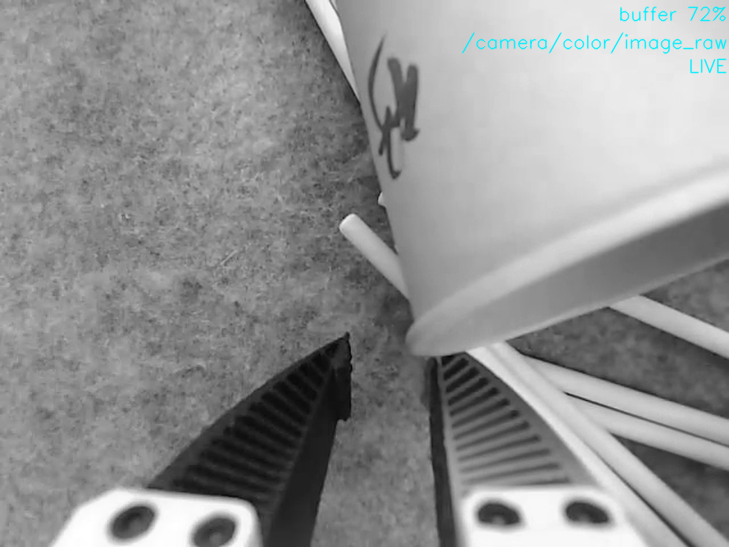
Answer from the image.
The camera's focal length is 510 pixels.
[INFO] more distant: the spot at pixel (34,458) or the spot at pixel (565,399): the spot at pixel (34,458)
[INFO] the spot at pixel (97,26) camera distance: 15.5 cm
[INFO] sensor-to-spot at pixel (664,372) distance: 12.2 cm
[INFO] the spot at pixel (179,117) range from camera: 14.8 cm
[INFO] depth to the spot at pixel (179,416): 14.1 cm
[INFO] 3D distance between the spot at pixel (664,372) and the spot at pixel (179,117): 14.4 cm
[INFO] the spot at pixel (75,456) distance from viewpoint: 14.6 cm
